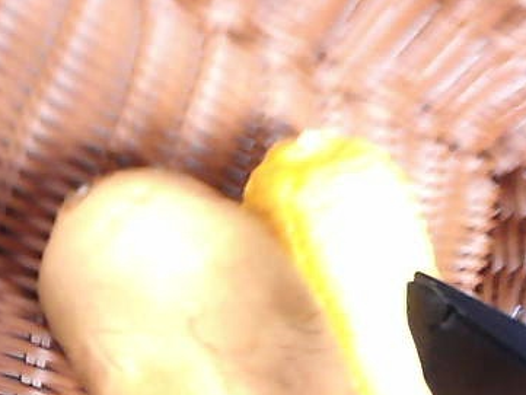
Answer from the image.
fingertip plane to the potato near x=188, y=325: 0.6 inches
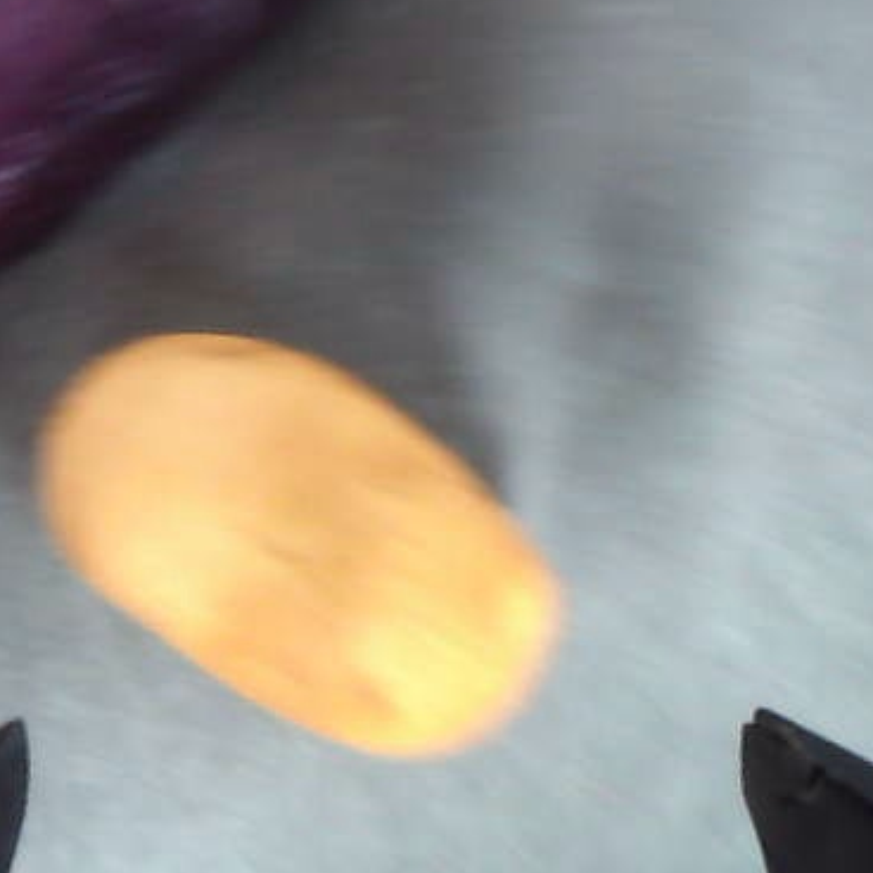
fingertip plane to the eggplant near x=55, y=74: 2.9 inches
